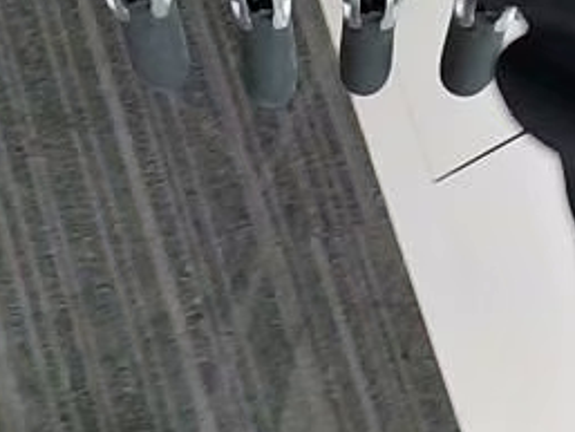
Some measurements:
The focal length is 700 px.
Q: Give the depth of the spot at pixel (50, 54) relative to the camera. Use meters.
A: about 0.673 meters
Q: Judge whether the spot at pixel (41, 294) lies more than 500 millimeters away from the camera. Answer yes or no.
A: yes
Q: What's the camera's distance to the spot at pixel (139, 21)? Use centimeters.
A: about 15.4 centimeters
